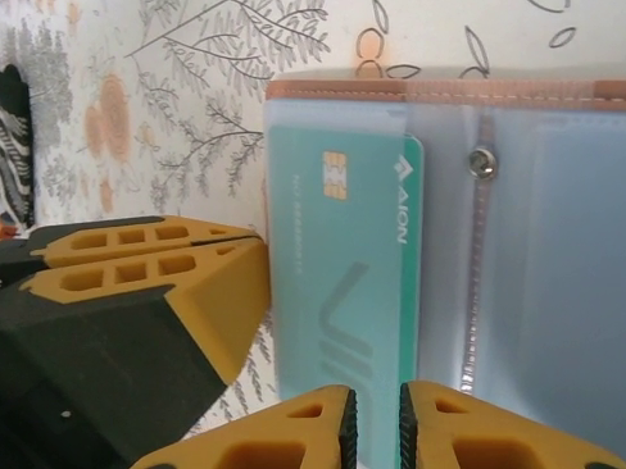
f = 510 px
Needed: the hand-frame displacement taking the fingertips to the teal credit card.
Left by 0.8 cm, then up by 2.5 cm, then forward by 4.6 cm
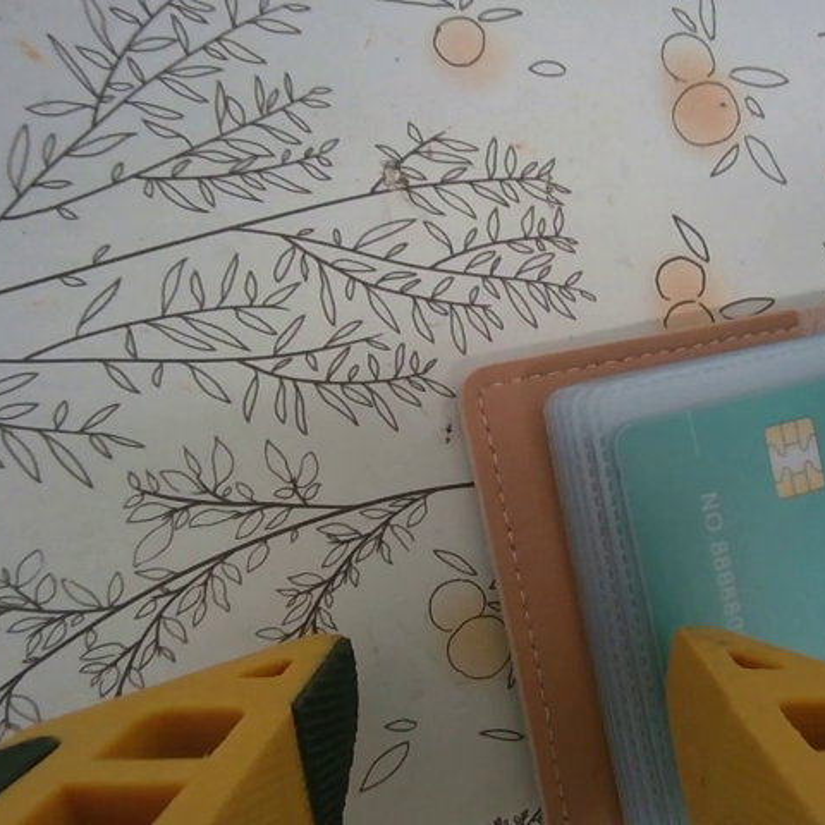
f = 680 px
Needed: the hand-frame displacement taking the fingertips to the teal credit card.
Right by 4.4 cm, then up by 1.2 cm, then forward by 1.7 cm
